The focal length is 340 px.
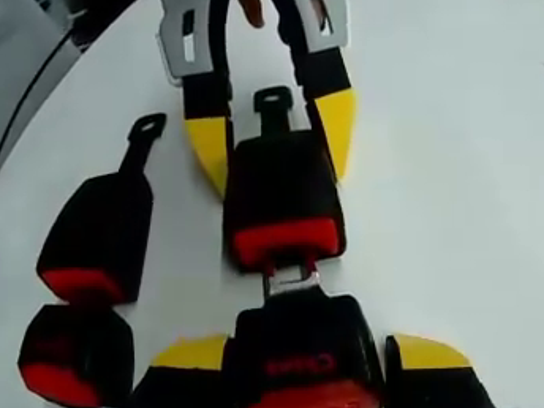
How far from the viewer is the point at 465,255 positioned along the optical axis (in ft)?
0.46

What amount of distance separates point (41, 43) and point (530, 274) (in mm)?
591

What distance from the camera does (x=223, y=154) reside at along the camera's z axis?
167 millimetres

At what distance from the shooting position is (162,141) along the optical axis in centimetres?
23.1

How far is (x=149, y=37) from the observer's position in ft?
1.32

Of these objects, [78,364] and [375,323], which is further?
[375,323]

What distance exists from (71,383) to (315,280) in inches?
4.33

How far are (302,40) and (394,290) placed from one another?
128 millimetres

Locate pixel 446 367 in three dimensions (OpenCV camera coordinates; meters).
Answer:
(0.048, 0.046, 0.076)

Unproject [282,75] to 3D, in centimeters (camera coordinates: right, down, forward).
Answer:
(0.8, -10.9, 26.7)

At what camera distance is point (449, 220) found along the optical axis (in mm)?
154

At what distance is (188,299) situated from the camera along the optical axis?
5.88 inches

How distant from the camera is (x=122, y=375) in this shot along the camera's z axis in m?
0.12

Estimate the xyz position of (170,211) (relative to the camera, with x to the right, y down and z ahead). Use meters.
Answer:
(-0.059, 0.004, 0.186)

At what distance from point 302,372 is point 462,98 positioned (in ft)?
0.75

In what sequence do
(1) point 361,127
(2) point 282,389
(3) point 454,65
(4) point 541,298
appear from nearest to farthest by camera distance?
(2) point 282,389 < (4) point 541,298 < (1) point 361,127 < (3) point 454,65

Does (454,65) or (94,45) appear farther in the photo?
(94,45)

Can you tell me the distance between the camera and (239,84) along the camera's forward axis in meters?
0.27

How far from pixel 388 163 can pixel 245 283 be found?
10.6 cm

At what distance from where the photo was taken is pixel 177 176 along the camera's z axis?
204mm

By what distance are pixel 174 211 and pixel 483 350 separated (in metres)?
0.17

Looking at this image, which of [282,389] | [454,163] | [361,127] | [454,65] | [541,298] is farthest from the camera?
[454,65]

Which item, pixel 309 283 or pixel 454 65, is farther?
pixel 454 65
